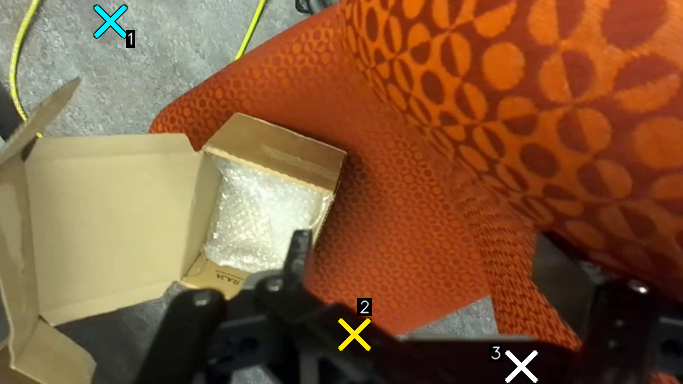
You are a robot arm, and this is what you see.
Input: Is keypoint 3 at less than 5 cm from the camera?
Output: no
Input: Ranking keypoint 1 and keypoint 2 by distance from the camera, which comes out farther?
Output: keypoint 1
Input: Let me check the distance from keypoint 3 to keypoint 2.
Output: 3.6 cm
